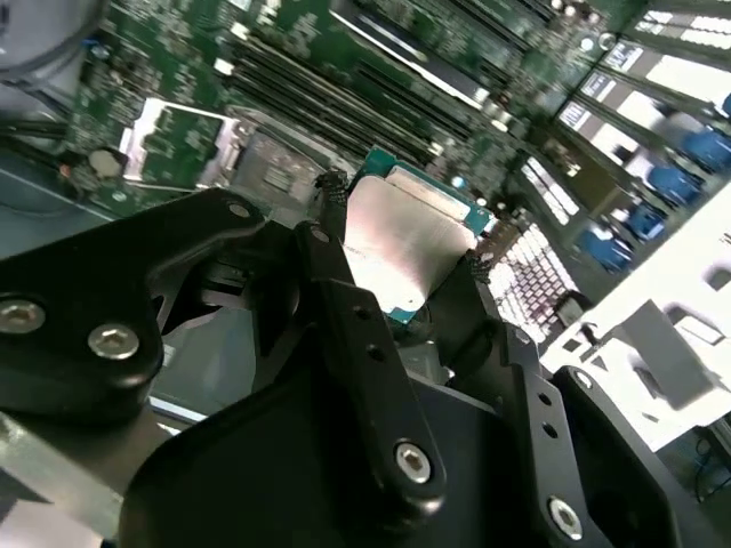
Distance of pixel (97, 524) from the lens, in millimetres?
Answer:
59
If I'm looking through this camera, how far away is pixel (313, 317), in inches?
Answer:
3.5
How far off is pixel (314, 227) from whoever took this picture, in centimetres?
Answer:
11.5
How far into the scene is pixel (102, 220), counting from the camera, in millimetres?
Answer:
339
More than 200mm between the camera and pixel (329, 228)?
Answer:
no
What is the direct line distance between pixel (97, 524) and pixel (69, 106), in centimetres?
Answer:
35.0
